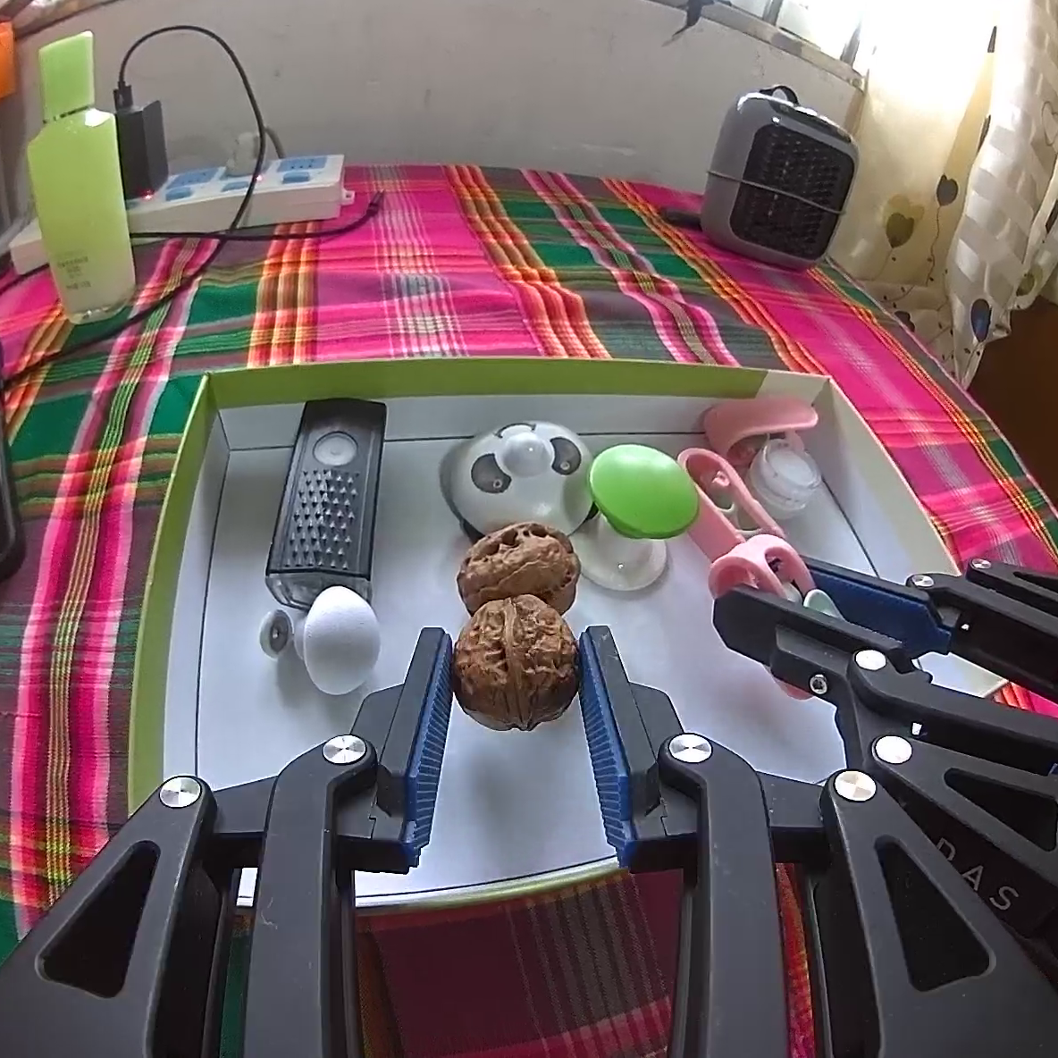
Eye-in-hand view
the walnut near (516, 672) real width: 0.025 m
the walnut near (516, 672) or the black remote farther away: The black remote
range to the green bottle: 0.180 m
